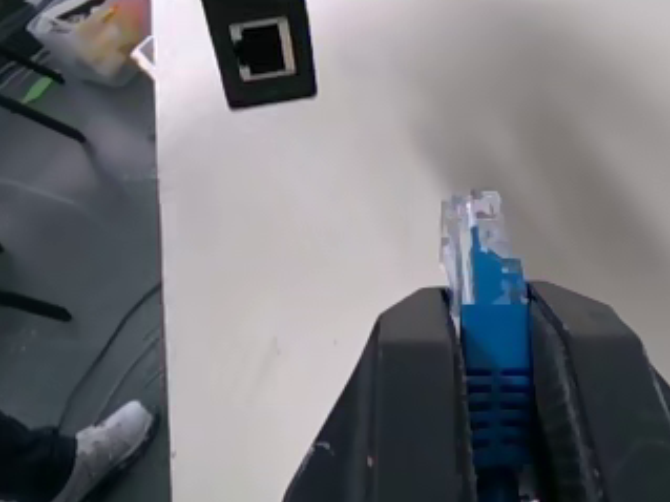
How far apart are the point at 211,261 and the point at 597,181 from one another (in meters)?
0.164

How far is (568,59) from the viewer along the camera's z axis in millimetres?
306

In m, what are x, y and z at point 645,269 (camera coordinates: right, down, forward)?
(0.089, 0.005, 0.231)

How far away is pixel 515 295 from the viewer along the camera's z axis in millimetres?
87

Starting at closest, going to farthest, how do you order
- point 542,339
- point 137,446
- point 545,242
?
point 542,339 → point 545,242 → point 137,446

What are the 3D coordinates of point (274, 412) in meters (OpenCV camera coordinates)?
(-0.020, 0.054, 0.278)

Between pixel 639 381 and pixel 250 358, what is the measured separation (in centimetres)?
23.9

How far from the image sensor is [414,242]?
0.948 feet

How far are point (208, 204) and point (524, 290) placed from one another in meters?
0.301

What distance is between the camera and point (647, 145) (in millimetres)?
258

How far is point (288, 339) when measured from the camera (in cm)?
29.5

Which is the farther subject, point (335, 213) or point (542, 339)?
point (335, 213)

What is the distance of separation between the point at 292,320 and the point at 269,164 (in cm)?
9.7

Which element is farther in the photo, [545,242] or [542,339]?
[545,242]

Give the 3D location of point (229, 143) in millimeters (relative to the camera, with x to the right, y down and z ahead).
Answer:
(-50, -52, 402)

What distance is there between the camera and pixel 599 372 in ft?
0.233

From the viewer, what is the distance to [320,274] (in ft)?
1.005

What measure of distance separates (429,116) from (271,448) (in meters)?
0.144

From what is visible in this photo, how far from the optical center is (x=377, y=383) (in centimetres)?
7.2

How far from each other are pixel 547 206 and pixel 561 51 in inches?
3.10

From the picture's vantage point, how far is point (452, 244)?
0.315ft

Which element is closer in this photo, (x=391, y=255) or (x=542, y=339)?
(x=542, y=339)

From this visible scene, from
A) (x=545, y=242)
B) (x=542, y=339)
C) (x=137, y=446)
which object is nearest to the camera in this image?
(x=542, y=339)
